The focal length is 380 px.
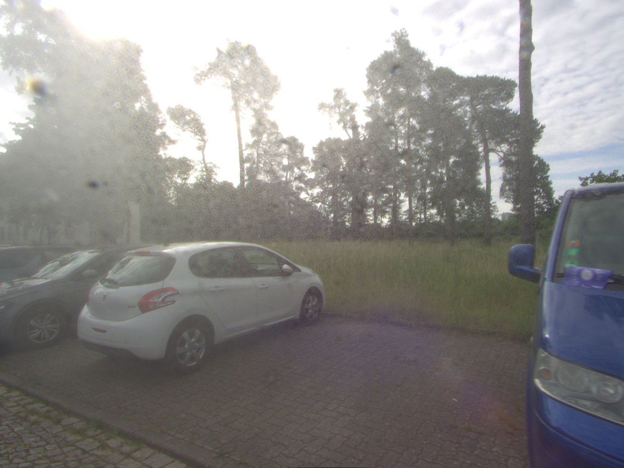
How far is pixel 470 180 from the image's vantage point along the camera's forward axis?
49.6m

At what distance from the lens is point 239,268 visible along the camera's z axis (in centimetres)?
536

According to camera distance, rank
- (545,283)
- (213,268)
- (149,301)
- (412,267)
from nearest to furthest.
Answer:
(545,283)
(149,301)
(213,268)
(412,267)

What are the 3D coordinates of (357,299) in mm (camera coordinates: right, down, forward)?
(915, 1272, 7673)

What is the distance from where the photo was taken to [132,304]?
171 inches

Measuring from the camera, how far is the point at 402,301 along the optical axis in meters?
7.13

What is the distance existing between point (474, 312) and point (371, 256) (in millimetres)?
4713

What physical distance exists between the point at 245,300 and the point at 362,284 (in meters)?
4.44

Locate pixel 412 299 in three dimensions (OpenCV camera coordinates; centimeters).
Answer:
(189, 118, 711)

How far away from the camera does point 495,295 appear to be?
7.36 meters

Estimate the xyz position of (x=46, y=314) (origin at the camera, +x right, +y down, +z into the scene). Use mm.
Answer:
(-3985, 1174, 5917)

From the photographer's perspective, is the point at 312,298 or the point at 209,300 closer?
the point at 209,300

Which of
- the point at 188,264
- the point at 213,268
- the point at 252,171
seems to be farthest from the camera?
the point at 252,171

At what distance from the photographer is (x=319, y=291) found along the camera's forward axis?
684 centimetres

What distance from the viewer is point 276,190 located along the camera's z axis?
217ft

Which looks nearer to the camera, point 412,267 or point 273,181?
point 412,267

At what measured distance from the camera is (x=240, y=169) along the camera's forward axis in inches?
1268

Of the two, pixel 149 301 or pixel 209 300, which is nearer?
pixel 149 301

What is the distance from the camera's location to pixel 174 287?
176 inches

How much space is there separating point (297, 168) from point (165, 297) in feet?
192

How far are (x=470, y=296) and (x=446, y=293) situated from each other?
451 mm

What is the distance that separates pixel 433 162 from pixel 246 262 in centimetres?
4516

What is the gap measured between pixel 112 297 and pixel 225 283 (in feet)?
4.19
